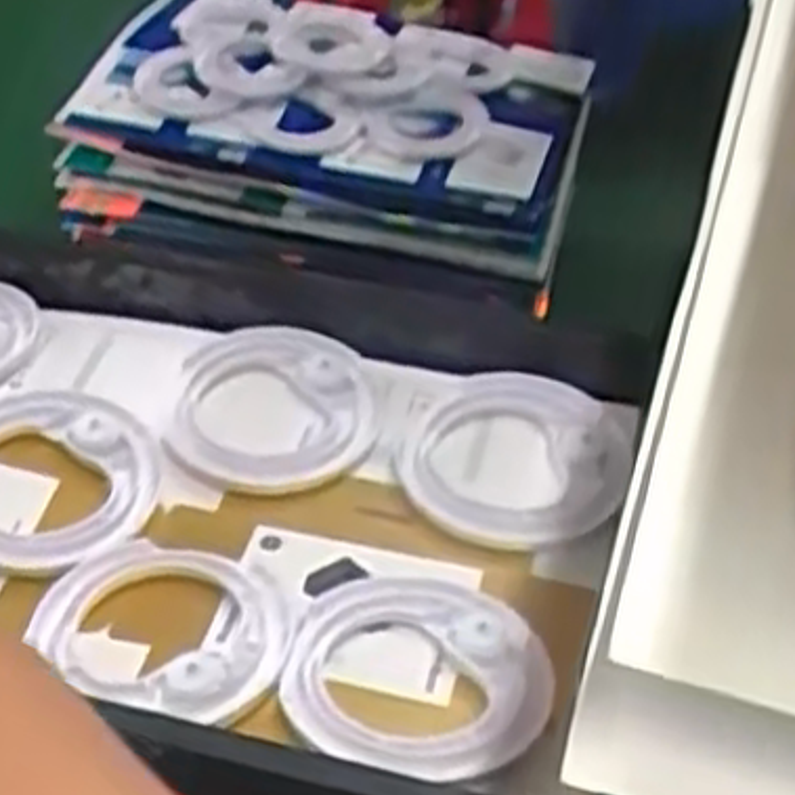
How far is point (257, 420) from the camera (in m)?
0.842
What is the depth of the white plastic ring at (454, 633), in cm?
68.3
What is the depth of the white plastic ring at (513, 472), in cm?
82.1
